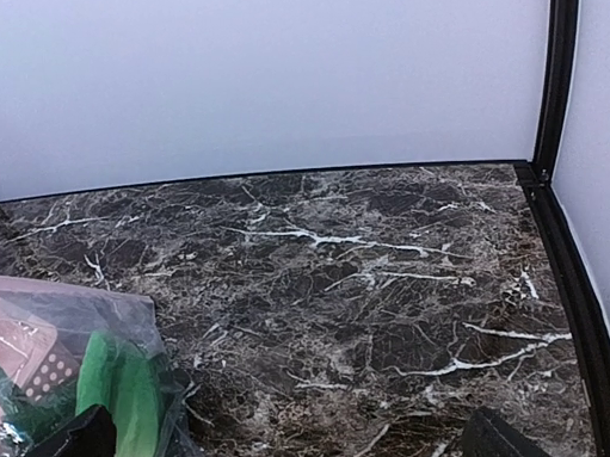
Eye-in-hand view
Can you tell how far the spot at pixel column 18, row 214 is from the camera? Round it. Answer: 0.72 metres.
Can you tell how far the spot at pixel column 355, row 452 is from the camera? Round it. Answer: 0.31 metres.
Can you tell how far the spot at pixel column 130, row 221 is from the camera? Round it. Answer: 0.61 metres.
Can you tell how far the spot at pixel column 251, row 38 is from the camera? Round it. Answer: 0.52 metres.
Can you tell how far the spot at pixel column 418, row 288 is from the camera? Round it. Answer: 0.43 metres.
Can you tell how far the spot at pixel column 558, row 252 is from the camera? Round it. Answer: 0.43 metres.
